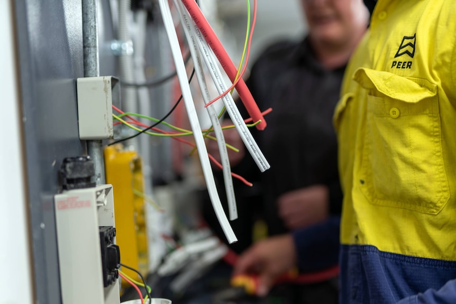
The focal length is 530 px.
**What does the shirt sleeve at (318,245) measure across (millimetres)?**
154 millimetres.

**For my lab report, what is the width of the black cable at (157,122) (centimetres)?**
0.3 centimetres.

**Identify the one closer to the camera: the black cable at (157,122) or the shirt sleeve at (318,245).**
The black cable.

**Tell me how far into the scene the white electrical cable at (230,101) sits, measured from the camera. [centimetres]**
62.0 centimetres.

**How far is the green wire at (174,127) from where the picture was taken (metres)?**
0.670 metres.

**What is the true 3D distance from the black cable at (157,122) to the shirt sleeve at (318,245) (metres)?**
0.698 metres.

